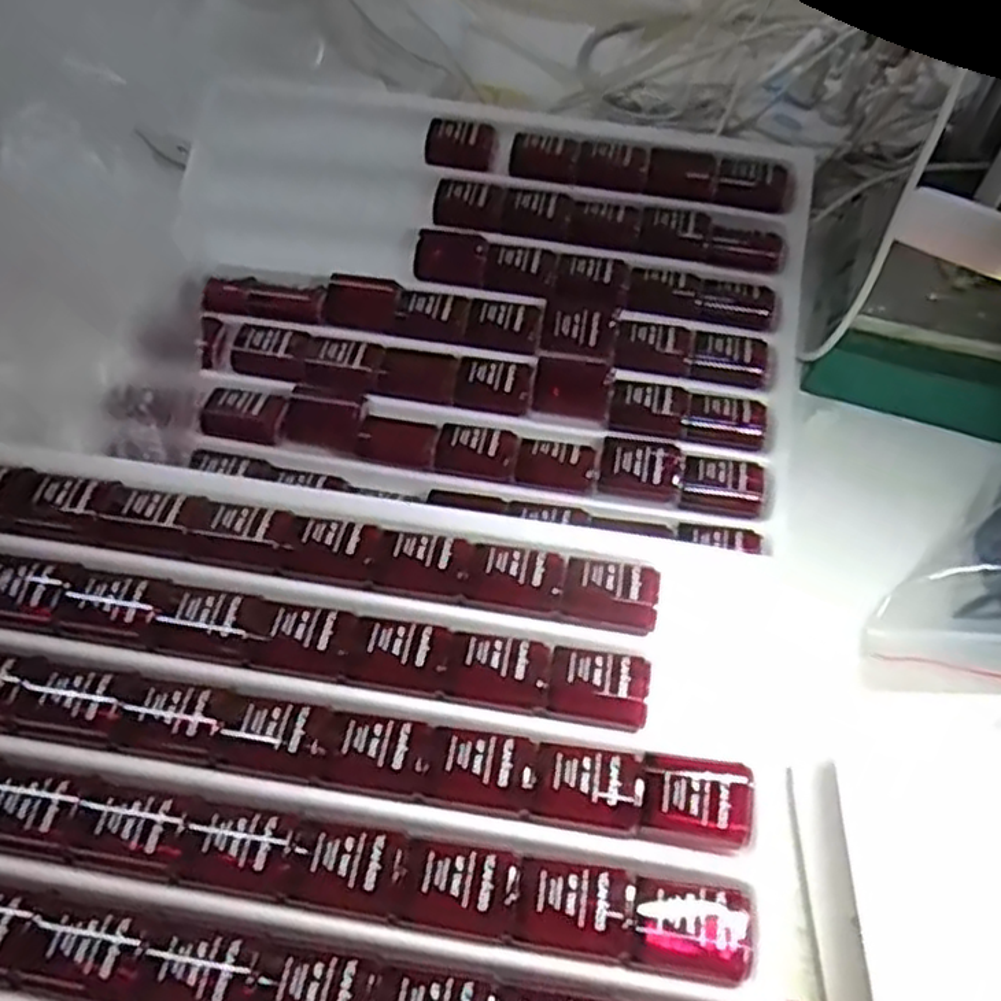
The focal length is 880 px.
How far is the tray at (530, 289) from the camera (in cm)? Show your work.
Endpoints: (176, 232), (799, 317)
Physical span ≈ 36.1 cm
Span in the image = √((799 − 176)² + (317 − 232)²) = 629 px
Depth = focal length × physical span ÷ span in the image = 880 × 36.1 ÷ 629 = 50.5 cm
